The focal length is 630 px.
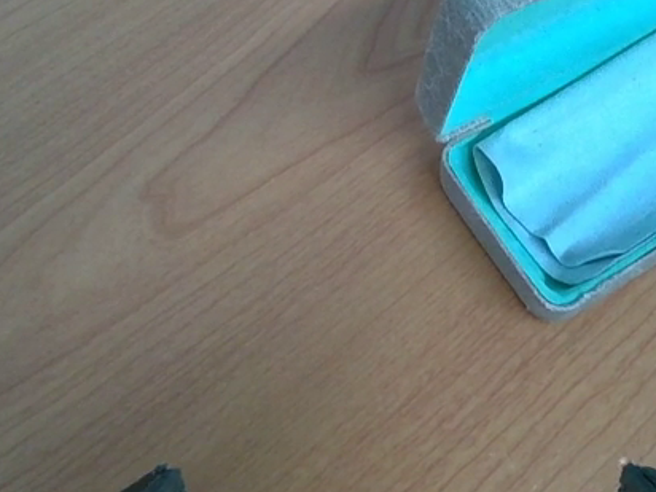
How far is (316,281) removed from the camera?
19.8cm

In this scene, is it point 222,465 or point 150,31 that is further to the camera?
point 150,31

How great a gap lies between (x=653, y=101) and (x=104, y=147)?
0.621ft

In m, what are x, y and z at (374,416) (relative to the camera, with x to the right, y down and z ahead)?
(0.014, 0.050, 0.180)

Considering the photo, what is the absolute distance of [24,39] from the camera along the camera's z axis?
0.796ft

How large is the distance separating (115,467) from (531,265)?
13.4 centimetres

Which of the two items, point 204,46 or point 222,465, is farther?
point 204,46

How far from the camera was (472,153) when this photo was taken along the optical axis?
7.86 inches

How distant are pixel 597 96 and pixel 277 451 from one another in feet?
0.495

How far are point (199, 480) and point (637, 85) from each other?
0.615ft

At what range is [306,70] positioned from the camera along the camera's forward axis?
231mm

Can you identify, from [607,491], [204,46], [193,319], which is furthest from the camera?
[204,46]

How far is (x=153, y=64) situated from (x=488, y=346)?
0.508 ft

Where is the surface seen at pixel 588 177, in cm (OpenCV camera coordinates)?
(8.7, -2.3, 20.1)

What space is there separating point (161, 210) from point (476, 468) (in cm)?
12.8

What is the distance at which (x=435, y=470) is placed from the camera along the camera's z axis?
0.565ft

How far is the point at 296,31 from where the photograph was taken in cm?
23.8

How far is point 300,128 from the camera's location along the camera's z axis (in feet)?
0.726

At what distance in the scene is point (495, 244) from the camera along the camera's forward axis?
0.606 ft

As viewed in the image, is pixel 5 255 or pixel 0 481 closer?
pixel 0 481

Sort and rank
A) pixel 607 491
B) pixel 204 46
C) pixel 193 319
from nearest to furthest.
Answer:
pixel 607 491, pixel 193 319, pixel 204 46

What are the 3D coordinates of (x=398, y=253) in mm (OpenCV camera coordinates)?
(23, 3, 200)

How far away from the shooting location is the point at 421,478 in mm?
172
